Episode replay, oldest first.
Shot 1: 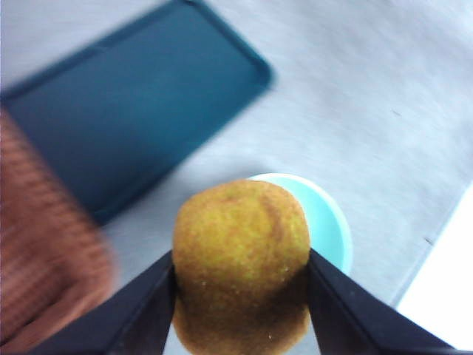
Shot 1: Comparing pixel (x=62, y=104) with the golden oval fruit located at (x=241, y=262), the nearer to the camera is the golden oval fruit located at (x=241, y=262).
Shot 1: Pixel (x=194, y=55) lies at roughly 38 cm from the camera.
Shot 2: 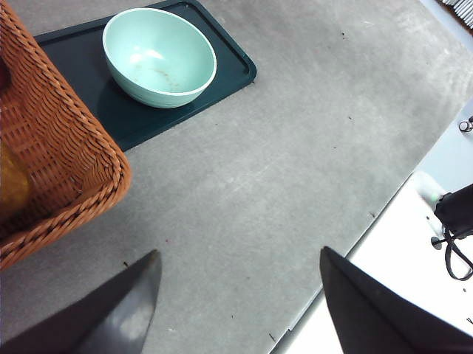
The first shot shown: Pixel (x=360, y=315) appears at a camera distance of 8 cm.
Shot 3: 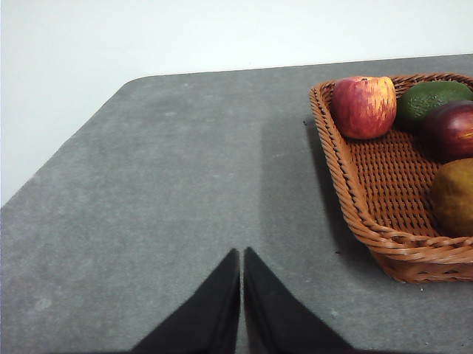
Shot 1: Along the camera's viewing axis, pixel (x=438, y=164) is 41 cm out.
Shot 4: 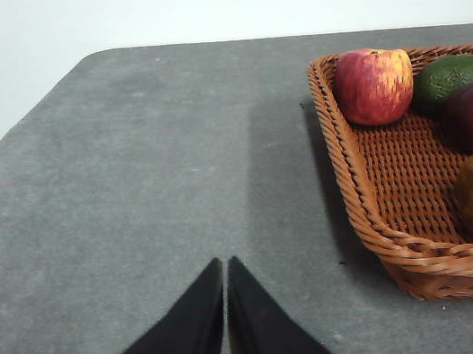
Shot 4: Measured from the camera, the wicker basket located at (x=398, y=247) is 20 cm away.
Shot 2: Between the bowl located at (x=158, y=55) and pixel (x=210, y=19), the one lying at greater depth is pixel (x=210, y=19).
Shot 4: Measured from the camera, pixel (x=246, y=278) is 11 cm away.
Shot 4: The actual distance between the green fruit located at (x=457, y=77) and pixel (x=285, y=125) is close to 16 cm.
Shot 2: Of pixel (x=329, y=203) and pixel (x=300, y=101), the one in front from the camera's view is pixel (x=329, y=203).
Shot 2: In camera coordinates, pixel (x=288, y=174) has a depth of 43 cm.
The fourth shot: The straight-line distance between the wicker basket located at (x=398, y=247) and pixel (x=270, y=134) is 24 cm.
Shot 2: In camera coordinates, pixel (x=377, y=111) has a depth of 56 cm.
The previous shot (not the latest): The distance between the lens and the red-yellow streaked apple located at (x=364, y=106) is 36 cm.
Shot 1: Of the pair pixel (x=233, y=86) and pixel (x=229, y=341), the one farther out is pixel (x=233, y=86).
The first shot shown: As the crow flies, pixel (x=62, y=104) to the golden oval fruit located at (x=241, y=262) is 30 cm.
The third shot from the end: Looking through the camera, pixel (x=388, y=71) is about 63 cm away.
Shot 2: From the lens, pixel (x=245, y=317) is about 33 cm away.
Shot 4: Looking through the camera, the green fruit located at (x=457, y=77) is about 37 cm away.
